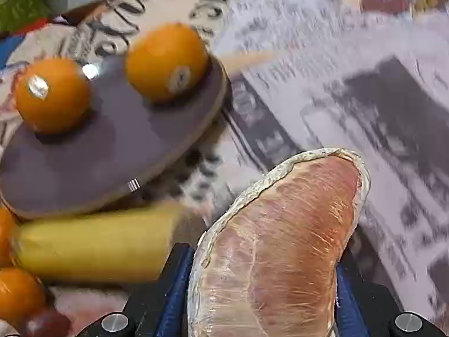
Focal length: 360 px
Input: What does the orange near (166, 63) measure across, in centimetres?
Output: 6.0 cm
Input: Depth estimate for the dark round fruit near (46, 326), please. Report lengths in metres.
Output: 0.143 m
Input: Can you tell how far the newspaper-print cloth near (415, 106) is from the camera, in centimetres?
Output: 22.9 cm
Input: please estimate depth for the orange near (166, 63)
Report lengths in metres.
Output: 0.237 m
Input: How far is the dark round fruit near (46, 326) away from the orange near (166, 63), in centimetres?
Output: 18.1 cm
